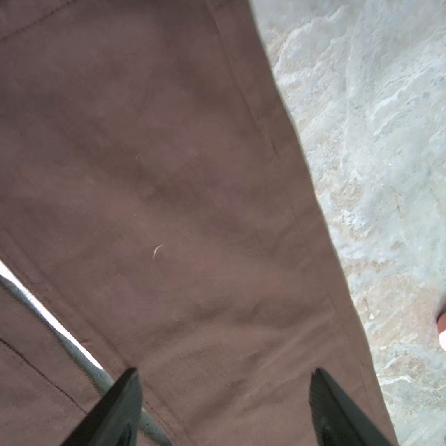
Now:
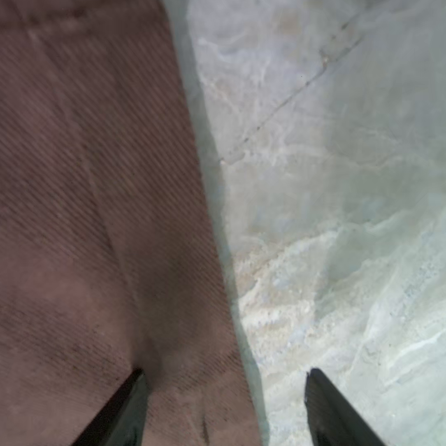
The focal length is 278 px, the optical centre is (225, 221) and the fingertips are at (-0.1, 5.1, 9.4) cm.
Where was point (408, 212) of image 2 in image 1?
[346, 6]
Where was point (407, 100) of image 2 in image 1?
out of view
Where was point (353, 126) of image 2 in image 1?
out of view
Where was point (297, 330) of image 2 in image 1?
[307, 89]
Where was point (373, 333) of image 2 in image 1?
[352, 91]
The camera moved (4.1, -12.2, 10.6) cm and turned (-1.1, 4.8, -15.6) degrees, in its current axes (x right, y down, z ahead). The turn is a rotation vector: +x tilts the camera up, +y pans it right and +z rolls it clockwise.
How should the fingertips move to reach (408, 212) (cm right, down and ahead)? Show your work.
In image 1: (346, 6)
Lens distortion: small, but non-square pixels can throw off triangulation
Depth by eye ≈ 10.4 cm
Right of the camera = (x - centre x) * depth / focal length = (408 - 225) * 10.4 / 278 = 6.8 cm
Down from the camera = (y - centre y) * depth / focal length = (212 - 221) * 10.4 / 278 = -0.3 cm
From the fingertips = (right, down, depth) - fingertips = (6.8, -0.3, 10.4) - (-0.1, 5.1, 9.4) = (6.9, -5.4, 1.0) cm
Between the fingers? no
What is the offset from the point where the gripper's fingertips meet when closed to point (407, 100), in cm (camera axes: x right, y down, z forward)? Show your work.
In image 1: out of view, so can't triangulate
Depth by eye ≈ 8.6 cm
Right of the camera ≈ 5.6 cm
Down from the camera ≈ -3.5 cm
From the fingertips = (right, down, depth) - fingertips = (5.6, -3.5, 8.6) - (-0.1, 5.1, 9.4) = (5.7, -8.6, -0.8) cm
Between the fingers? no
